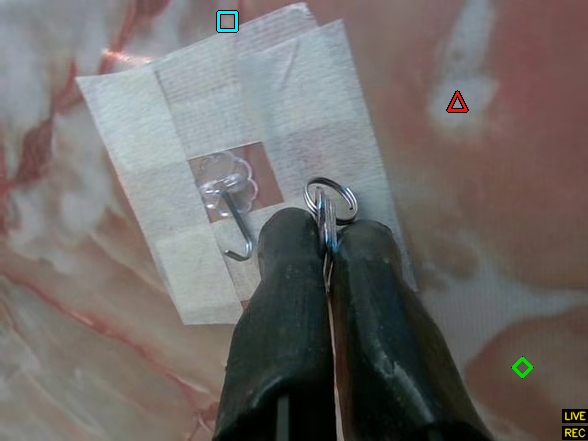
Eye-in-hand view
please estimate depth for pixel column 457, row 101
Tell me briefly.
Pixel column 457, row 101 appears at a camera distance of 9.0 centimeters.
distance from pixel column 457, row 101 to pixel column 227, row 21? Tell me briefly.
Measured point to point, pixel column 457, row 101 and pixel column 227, row 21 are 6.4 centimeters apart.
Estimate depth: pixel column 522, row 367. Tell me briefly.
From the lens, pixel column 522, row 367 is about 11.1 centimeters away.
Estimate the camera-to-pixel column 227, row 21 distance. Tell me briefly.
Pixel column 227, row 21 appears at a camera distance of 10.1 centimeters.
